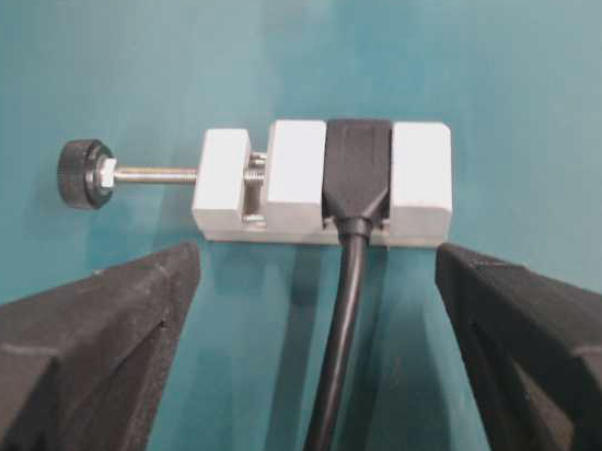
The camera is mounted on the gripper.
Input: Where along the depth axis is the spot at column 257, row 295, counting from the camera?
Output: 0.17 meters
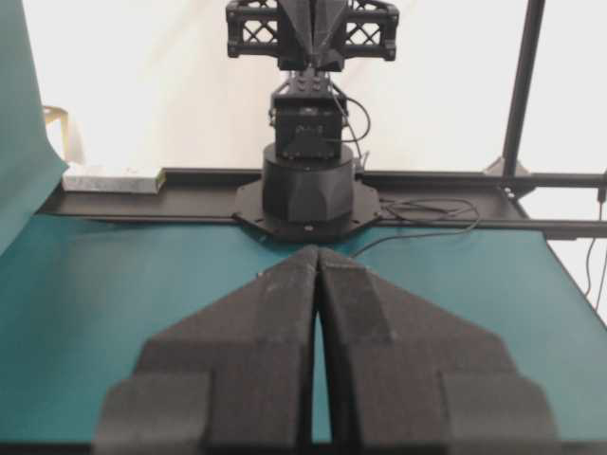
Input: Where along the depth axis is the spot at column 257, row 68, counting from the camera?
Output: 1.17 meters
